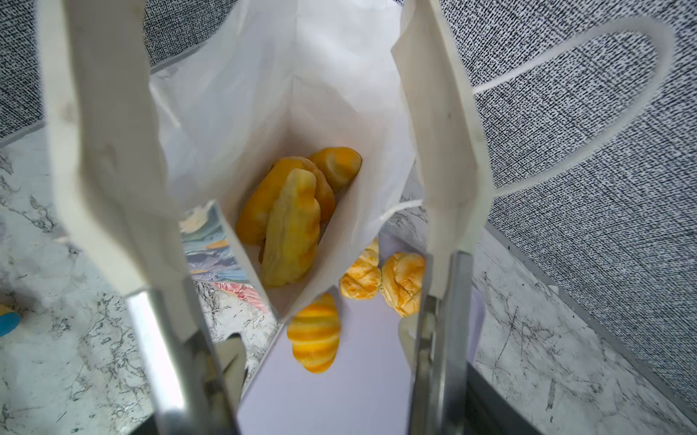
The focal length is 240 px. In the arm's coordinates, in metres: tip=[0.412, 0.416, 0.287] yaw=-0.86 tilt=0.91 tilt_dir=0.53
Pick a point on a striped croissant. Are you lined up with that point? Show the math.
Striped croissant: at (313, 331)
Where the gripper would land if it went straight down: (293, 333)
Error right in the picture: about 0.023 m
Error up in the picture: about 0.002 m
Picture right, in the arm's axes = (cos(yaw), sin(yaw)) = (cos(-0.86), sin(-0.86)) = (0.652, -0.758)
Picture up, in the arm's axes = (-sin(yaw), cos(yaw)) = (0.758, 0.652)
Move = error right * picture right + error up * picture up = 0.023 * (0.652, -0.758) + 0.002 * (0.758, 0.652) = (0.017, -0.016) m
Target = tip + move = (0.412, 0.416) + (0.017, -0.016) = (0.429, 0.400) m
Distance to move = sqrt(0.017^2 + (-0.016)^2) = 0.023 m
Lined up (within 0.02 m)? 0.023 >= 0.02, so no
